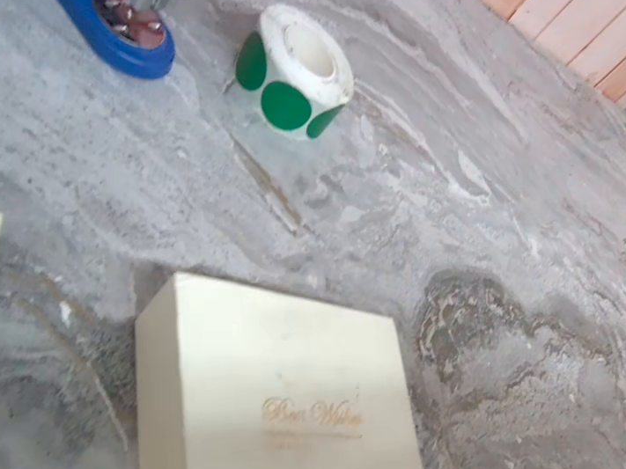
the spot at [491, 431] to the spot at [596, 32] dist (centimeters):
56.0
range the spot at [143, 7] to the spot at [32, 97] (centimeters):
5.5
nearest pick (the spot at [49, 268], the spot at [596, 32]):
spot at [49, 268]
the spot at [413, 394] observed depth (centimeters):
27.3
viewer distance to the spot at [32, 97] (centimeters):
24.5
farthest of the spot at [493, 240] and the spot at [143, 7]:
spot at [493, 240]
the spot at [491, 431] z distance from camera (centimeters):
29.1
